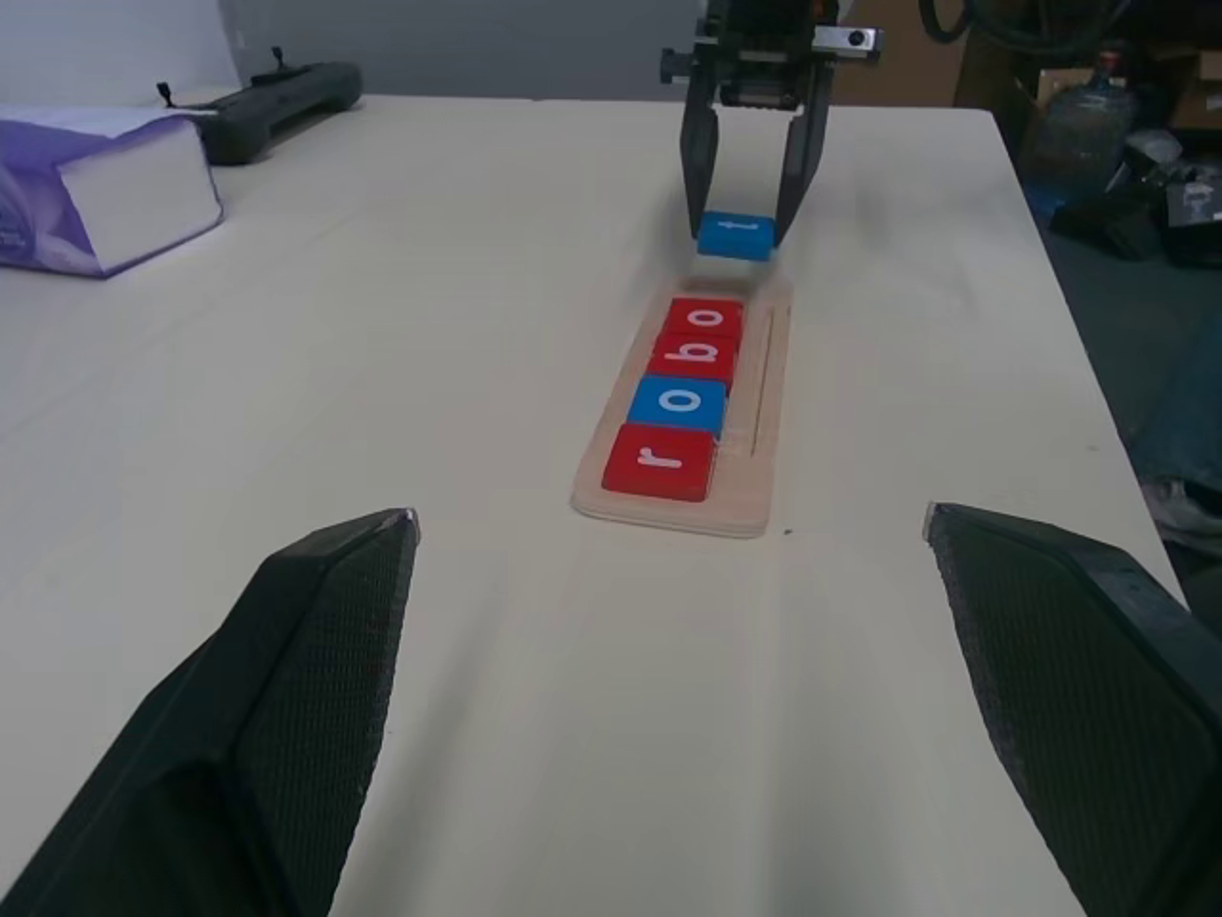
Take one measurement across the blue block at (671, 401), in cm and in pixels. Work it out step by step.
True size ≈ 3.3 cm
Edges: (635, 395), (724, 410)
Apparent size = sqrt((724 - 635)^2 + (410 - 395)^2) = 90 px
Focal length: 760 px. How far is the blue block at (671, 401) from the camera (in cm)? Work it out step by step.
Distance = focal length * true size / apparent size = 760 * 3.3 / 90 = 27.9 cm
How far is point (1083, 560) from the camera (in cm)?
7.4
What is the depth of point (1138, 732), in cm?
6.4
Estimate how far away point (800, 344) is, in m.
0.322
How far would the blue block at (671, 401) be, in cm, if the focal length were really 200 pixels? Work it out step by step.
Distance = focal length * true size / apparent size = 200 * 3.3 / 90 = 7.3 cm
